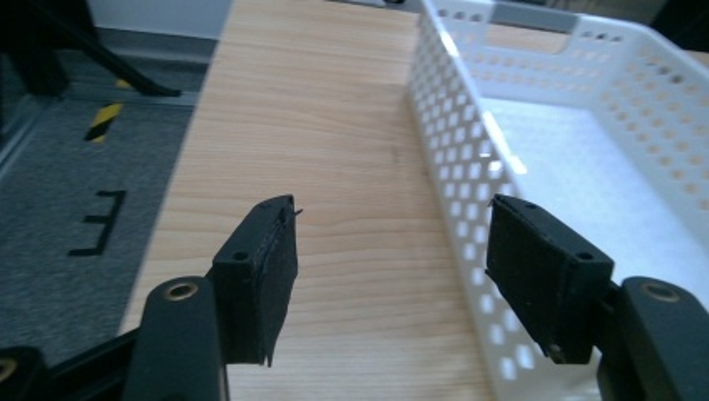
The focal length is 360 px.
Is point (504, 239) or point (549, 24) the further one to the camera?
point (549, 24)

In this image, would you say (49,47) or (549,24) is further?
(49,47)

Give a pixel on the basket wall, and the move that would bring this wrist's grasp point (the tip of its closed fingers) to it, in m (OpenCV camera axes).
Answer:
(469, 167), offset (0.053, -0.025, 0.084)

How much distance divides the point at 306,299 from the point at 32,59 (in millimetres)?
1272

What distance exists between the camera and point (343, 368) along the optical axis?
0.169m

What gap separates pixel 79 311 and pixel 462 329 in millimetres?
828

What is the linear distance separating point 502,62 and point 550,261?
1.003ft

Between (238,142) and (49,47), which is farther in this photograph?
(49,47)

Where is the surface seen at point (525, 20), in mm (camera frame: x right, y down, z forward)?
(145, -153, 305)

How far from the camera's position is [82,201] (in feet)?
2.949

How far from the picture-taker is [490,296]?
0.585 ft

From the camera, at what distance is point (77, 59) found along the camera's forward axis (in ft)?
4.181

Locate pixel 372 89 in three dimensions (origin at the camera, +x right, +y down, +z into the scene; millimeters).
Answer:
(16, -103, 334)

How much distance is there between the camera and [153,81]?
119.3 cm

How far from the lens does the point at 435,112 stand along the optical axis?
0.828 feet

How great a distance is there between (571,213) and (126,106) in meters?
1.301

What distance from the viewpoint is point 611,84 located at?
13.49 inches

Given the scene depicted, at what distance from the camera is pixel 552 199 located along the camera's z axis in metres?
0.270
